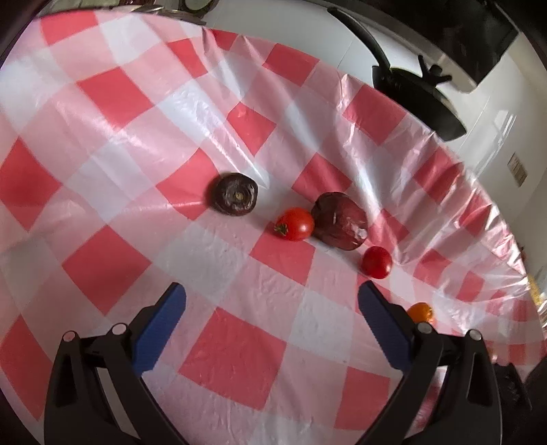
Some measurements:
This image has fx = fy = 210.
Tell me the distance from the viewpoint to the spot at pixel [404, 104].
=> Roughly 0.344 m from the viewpoint.
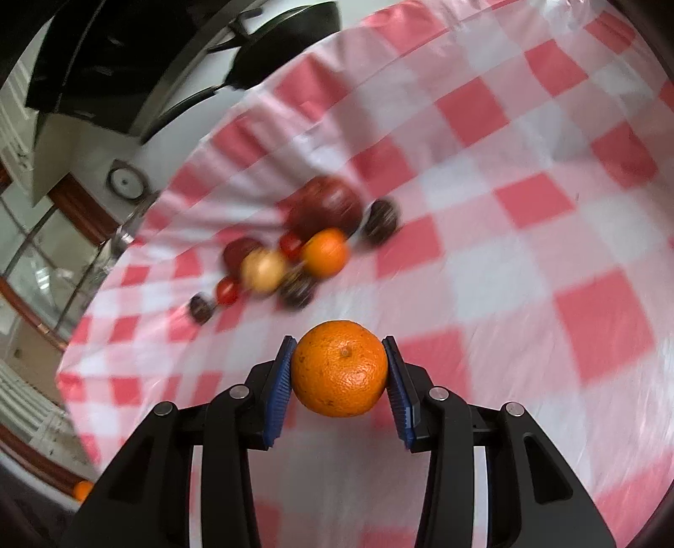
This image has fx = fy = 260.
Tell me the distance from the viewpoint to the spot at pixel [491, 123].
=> Roughly 0.176 m from the viewpoint.
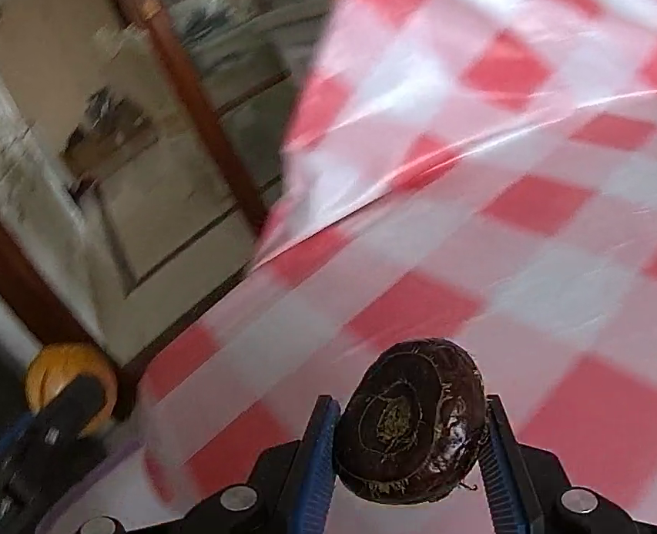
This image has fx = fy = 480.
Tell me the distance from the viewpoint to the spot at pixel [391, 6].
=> Roughly 0.305 m from the viewpoint.
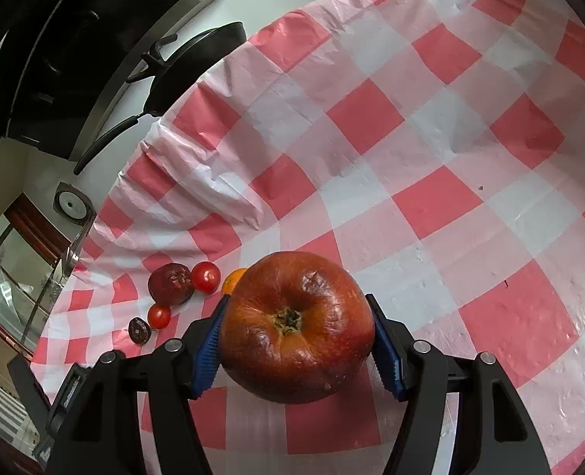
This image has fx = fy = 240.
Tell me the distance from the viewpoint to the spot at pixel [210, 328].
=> Roughly 0.083 m from the viewpoint.
